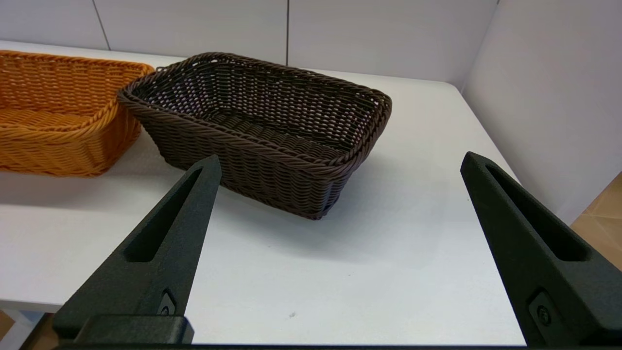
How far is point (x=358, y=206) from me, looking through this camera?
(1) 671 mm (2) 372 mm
(2) 372 mm
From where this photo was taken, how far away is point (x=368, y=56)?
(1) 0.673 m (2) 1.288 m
(1) 0.673 m
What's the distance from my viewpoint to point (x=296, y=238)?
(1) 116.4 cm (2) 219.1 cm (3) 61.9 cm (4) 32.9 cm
(4) 32.9 cm
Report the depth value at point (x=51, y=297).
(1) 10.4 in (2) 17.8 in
(1) 10.4 in
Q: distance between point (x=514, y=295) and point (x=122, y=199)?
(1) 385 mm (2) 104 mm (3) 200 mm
(1) 385 mm
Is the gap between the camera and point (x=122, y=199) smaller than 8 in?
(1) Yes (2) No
(2) No
